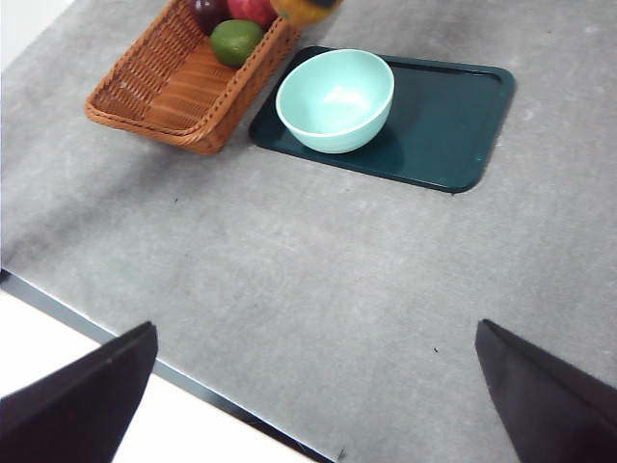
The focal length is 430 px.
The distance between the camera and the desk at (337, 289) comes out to 39.3cm.
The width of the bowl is 11.9cm.
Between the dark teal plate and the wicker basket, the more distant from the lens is the wicker basket.
